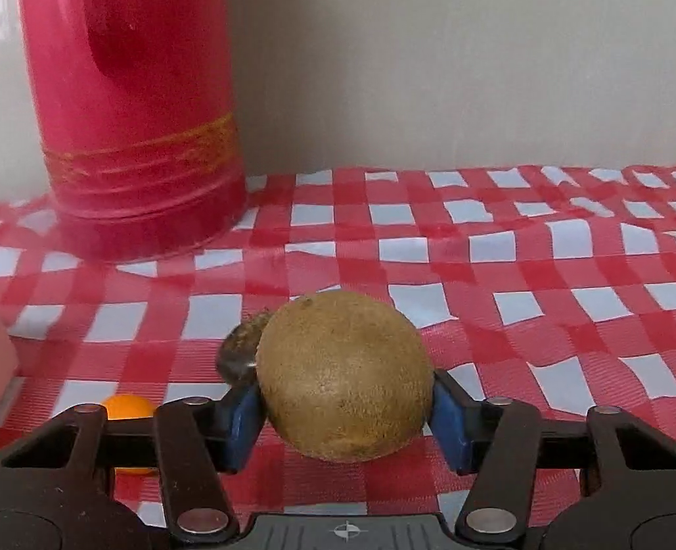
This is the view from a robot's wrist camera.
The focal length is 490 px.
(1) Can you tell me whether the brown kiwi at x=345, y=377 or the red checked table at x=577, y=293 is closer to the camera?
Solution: the brown kiwi
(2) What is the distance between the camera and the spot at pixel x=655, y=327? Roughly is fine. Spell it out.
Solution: twenty-three centimetres
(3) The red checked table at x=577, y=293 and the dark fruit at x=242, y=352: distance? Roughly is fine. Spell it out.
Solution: nineteen centimetres
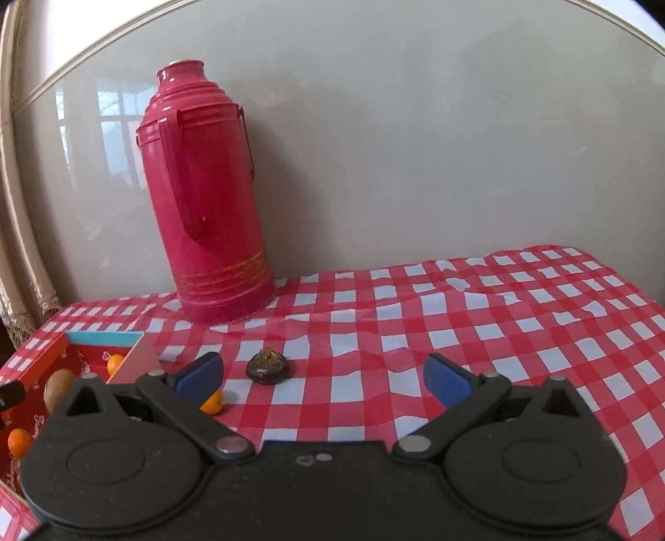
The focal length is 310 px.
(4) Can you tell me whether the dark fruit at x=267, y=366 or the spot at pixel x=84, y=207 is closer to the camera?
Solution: the dark fruit at x=267, y=366
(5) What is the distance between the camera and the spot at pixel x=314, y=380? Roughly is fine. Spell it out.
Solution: twenty-nine centimetres
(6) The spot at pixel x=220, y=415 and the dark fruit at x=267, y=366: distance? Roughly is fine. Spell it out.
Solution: seven centimetres
